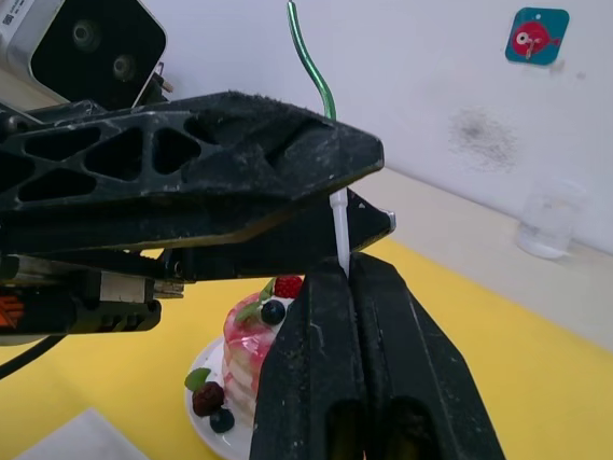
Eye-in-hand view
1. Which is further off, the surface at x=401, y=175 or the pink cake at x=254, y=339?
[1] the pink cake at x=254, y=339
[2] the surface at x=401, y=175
2
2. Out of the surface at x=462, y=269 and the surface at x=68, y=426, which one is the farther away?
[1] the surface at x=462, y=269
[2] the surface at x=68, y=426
1
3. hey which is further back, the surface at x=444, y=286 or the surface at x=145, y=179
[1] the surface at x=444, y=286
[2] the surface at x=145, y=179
1
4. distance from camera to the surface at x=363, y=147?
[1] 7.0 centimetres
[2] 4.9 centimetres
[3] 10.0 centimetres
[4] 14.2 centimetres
1
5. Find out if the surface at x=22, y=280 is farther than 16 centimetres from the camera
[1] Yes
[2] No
2
